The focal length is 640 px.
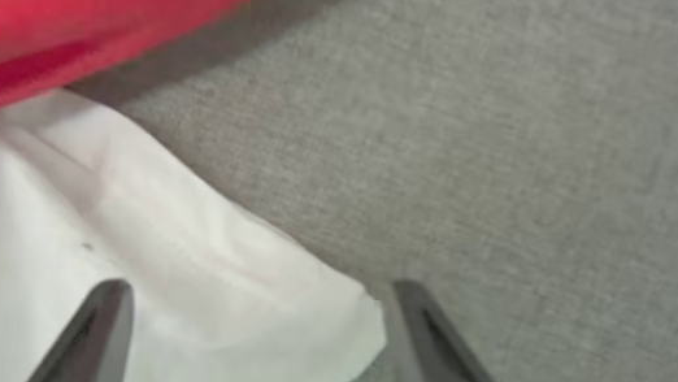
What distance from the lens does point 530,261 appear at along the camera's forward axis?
161 mm

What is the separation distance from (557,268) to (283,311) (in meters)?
0.068

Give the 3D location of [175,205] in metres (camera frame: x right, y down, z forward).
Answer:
(-0.039, 0.003, 0.148)

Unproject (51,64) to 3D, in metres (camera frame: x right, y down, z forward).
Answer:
(-0.061, -0.027, 0.130)

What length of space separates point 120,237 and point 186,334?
0.093 feet

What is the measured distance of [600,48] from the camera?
0.572 ft

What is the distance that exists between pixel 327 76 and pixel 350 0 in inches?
0.82

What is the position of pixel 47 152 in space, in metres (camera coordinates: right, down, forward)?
(-0.070, -0.010, 0.147)

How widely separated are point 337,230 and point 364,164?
18 millimetres

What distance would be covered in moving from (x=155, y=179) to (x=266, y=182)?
0.090ft

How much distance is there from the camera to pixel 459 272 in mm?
158

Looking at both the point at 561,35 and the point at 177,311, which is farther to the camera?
the point at 561,35

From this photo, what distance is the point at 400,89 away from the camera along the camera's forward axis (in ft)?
0.545

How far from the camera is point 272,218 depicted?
0.156 m

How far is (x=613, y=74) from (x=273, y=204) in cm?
9.2

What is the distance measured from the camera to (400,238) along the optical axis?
158 mm

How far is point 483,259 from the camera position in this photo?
160 mm

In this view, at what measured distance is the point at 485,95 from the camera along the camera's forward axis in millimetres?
168

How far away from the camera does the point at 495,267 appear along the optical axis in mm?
160
